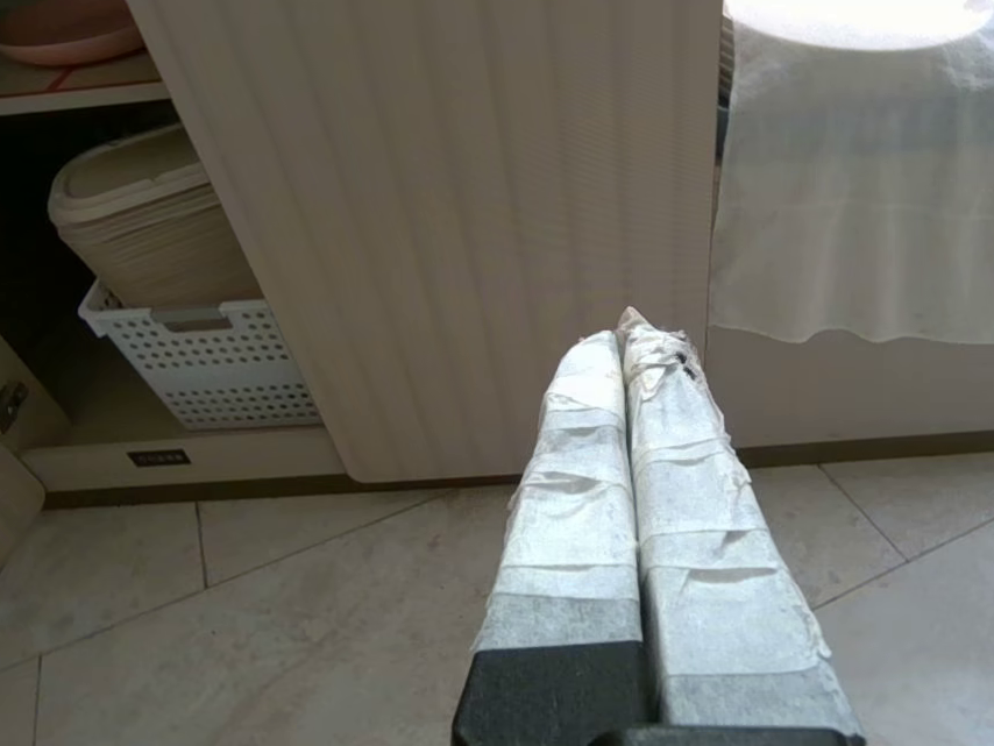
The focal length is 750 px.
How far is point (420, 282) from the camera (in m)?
0.679
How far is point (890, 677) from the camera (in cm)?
70.8
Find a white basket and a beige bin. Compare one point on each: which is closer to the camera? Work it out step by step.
White basket: at (208, 354), depth ≈ 83.9 cm
Beige bin: at (135, 205), depth ≈ 73.1 cm
Depths: 73.1 < 83.9
Answer: beige bin
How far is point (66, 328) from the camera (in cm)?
108.1
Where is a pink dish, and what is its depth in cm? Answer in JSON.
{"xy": [73, 40], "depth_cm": 68.9}
